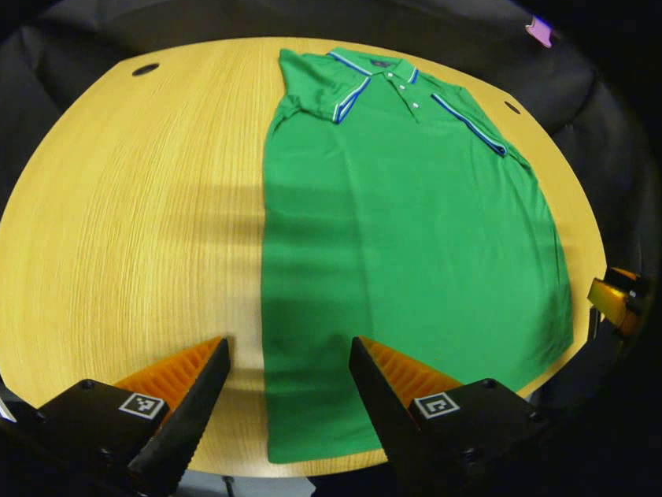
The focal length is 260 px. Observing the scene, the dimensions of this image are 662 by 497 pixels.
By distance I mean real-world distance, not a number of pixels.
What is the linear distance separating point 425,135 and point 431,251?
0.165 metres

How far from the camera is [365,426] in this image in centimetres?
13.4

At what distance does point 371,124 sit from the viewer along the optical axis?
9.59 inches

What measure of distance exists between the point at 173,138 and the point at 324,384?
28.0cm

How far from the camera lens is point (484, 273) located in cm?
19.7

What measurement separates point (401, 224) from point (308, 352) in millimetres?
130

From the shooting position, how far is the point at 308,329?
15.5cm

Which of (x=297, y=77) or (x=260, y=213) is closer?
(x=260, y=213)

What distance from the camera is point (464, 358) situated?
0.542ft

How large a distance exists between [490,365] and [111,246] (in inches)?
13.27

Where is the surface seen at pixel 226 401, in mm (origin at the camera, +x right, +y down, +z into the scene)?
(-64, 115, 126)

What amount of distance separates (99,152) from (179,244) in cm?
19.2

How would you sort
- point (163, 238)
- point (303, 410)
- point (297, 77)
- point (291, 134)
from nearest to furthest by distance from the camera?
point (303, 410) < point (163, 238) < point (291, 134) < point (297, 77)

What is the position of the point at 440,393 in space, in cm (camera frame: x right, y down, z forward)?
(4.5, 6.3, 7.6)

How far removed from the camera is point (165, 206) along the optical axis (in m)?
0.166

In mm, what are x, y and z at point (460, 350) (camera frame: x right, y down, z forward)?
(106, 91, 167)

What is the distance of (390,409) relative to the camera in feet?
0.271

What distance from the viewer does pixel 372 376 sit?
0.108 meters

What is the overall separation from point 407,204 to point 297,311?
13.4 centimetres

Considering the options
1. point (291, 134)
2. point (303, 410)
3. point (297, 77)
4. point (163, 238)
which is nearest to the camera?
point (303, 410)

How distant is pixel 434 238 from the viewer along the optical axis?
0.200 meters

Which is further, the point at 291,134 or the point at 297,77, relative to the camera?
the point at 297,77

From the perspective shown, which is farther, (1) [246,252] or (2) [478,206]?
(2) [478,206]
